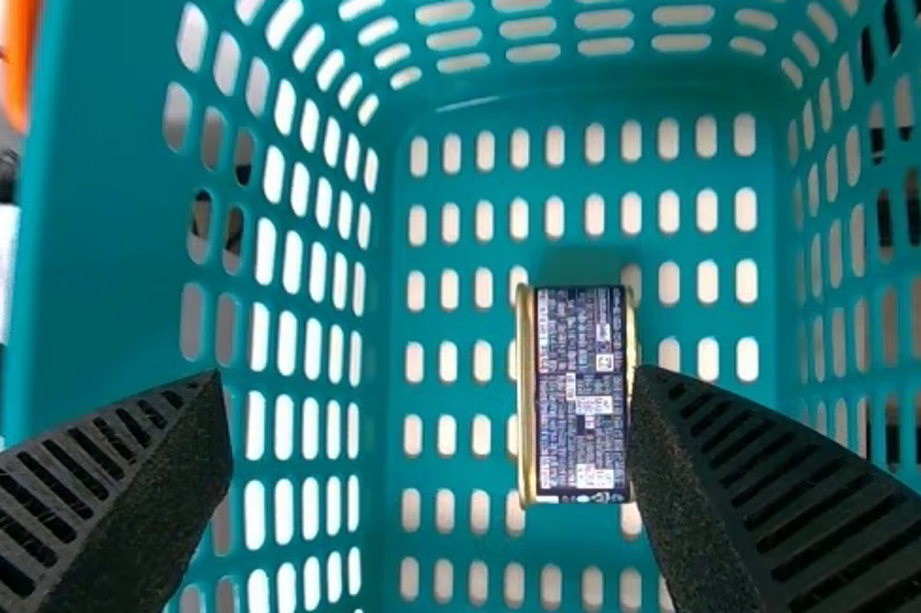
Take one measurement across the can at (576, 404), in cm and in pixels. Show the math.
True span ≈ 9.1 cm
Edges: (575, 286), (578, 499)
Apparent span = √((578 - 575)² + (499 - 286)²) = 213 px
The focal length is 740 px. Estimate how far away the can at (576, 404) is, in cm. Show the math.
Depth = focal length × true span / apparent span = 740 × 9.1 / 213 = 31.6 cm
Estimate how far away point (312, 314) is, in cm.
31.8
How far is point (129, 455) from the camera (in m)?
0.108
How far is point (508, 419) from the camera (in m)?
0.371
